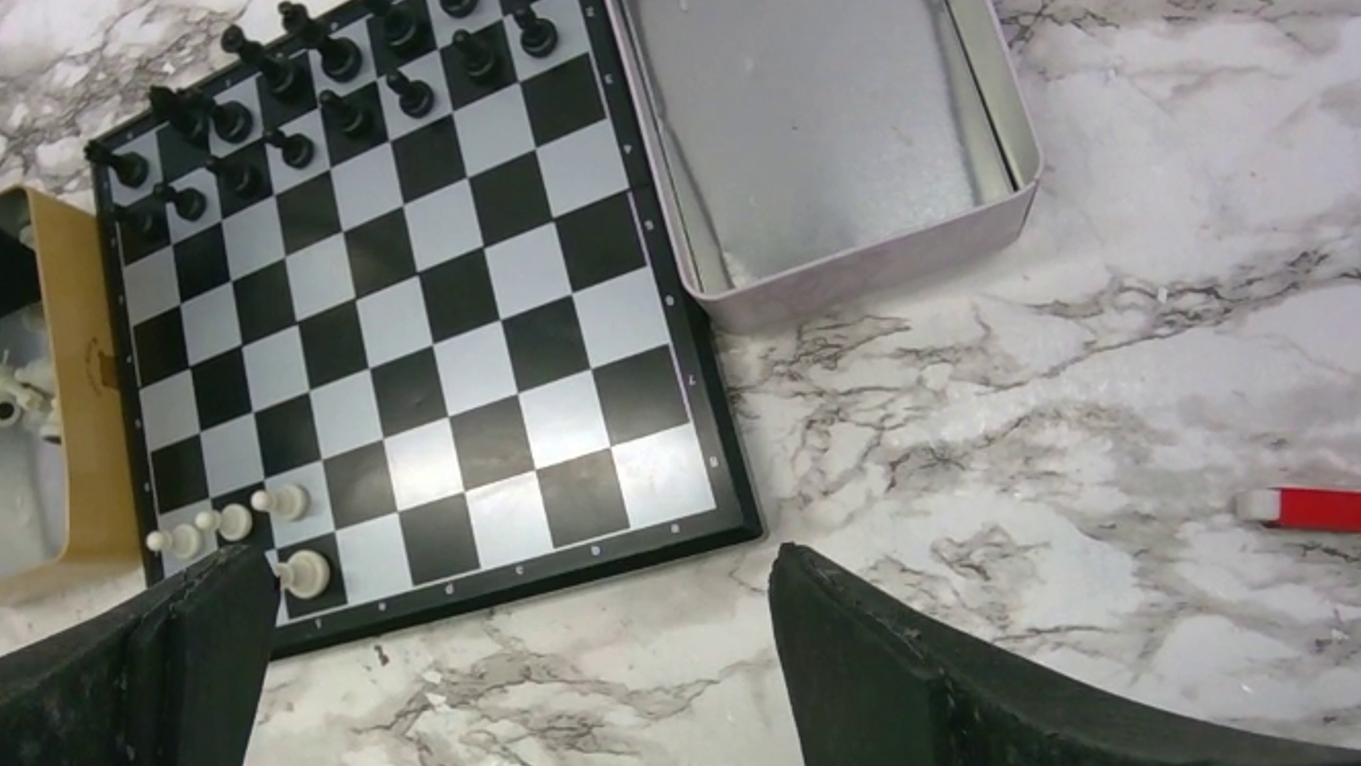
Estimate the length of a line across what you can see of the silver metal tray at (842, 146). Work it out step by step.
Physical span ≈ 12.6 cm
Edge pixels: (650, 151), (1006, 50)
Span in the image = sqrt((1006 - 650)^2 + (151 - 50)^2) = 370 px
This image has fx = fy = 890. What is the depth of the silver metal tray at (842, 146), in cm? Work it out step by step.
Distance = focal length * physical span / span in the image = 890 * 12.6 / 370 = 30.3 cm
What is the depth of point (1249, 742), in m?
0.068
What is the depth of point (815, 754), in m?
0.125
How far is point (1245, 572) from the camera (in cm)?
27.2
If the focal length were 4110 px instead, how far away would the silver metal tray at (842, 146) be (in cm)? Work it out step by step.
Distance = focal length * physical span / span in the image = 4110 * 12.6 / 370 = 140.0 cm
